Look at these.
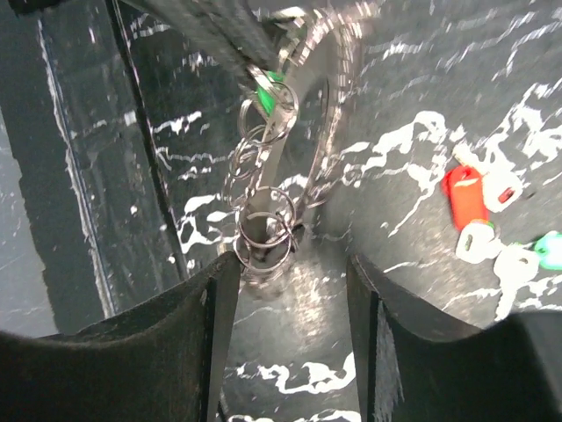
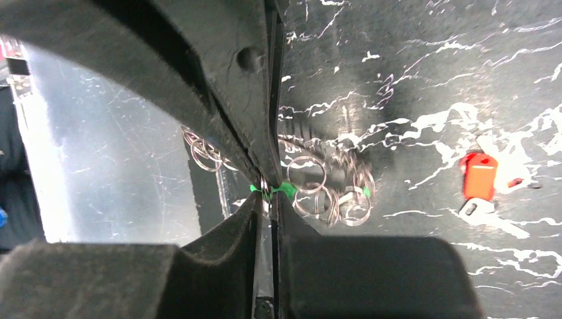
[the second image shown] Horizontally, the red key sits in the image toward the right.
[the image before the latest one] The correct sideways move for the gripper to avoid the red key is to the left.
